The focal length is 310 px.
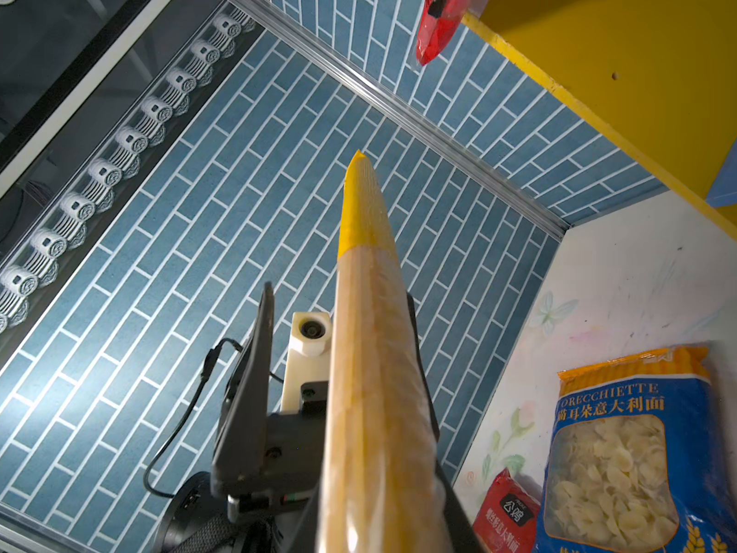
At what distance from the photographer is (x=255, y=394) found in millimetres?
125

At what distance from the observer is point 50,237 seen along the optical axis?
0.60 meters

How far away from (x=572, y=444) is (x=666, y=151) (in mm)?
306

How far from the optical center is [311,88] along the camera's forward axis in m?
0.72

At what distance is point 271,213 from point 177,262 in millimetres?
204

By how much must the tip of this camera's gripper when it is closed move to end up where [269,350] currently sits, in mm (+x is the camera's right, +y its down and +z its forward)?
(-43, -25, 36)

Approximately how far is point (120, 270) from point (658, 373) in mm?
846

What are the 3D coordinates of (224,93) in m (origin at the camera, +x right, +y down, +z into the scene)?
(-0.306, -0.363, 0.690)

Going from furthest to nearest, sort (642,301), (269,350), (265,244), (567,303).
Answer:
(265,244) → (567,303) → (642,301) → (269,350)

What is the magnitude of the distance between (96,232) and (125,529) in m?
0.51

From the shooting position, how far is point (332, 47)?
0.71 meters

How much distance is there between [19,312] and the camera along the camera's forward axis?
57.8 cm

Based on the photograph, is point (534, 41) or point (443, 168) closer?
point (534, 41)

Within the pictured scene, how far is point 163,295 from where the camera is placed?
2.022 feet

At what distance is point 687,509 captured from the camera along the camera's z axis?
0.24m

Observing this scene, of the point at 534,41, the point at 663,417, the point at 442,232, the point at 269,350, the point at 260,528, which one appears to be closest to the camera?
the point at 260,528

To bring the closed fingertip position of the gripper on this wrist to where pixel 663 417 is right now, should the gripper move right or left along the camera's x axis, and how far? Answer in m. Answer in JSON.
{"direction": "right", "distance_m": 0.291}

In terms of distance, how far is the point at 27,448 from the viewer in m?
0.55

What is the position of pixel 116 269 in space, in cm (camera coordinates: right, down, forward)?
(-47.8, -1.0, 61.0)

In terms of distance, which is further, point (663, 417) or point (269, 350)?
point (663, 417)

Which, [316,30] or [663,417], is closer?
[663,417]

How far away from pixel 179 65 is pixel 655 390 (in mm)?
948

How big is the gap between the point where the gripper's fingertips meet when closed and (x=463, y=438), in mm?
676

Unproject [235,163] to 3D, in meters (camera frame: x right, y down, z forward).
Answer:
(-0.277, -0.220, 0.673)

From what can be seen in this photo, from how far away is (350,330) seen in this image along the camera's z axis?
0.09m

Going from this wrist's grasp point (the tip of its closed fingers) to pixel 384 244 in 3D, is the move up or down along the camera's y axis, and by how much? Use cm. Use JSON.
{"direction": "up", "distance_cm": 6.5}

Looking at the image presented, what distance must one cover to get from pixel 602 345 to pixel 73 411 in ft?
2.97
